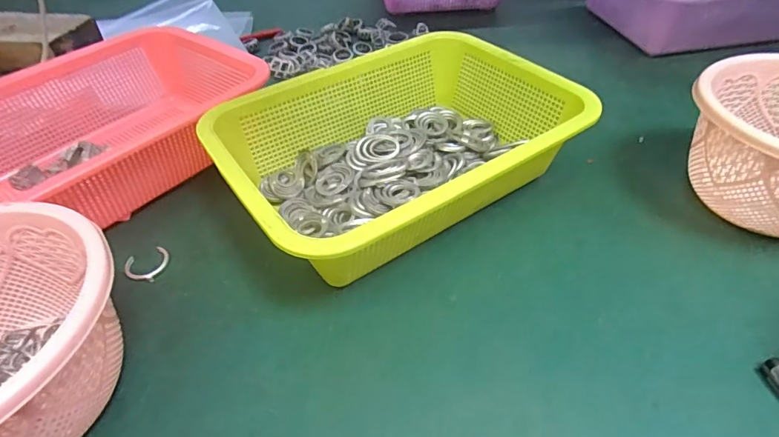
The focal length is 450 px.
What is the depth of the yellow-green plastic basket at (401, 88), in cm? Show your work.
Edges: (271, 242), (566, 77)
Physical size ≈ 27.4 cm
Apparent size = sqrt((566 - 271)^2 + (242 - 77)^2) = 338 px
Depth = focal length * physical size / apparent size = 450 * 27.4 / 338 = 36.5 cm
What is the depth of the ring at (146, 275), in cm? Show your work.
Edges: (124, 273), (170, 256)
Physical size ≈ 3.7 cm
Apparent size = sqrt((170 - 124)^2 + (273 - 256)^2) = 49 px
Depth = focal length * physical size / apparent size = 450 * 3.7 / 49 = 34.0 cm
